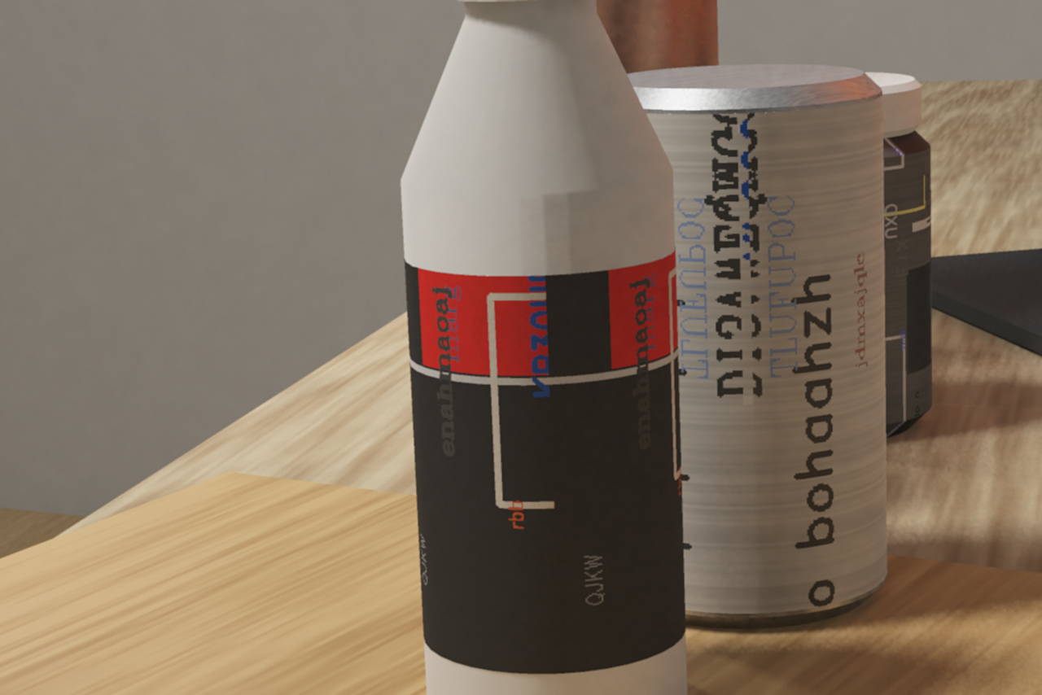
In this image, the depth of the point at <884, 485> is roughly 546 mm.
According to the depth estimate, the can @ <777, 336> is 515 mm from the camera.
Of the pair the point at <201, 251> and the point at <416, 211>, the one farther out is the point at <201, 251>.
